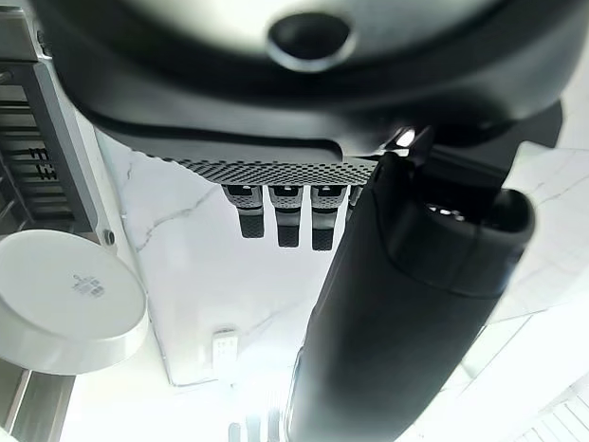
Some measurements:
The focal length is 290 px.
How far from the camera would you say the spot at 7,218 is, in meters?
Close to 0.356 m.
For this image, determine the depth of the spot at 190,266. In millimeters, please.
726 mm or so.
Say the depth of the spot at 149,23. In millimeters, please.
Close to 50 mm.
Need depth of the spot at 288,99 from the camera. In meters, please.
It's roughly 0.057 m from the lens.
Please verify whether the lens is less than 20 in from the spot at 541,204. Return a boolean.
False
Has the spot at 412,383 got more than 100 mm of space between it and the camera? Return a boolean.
False
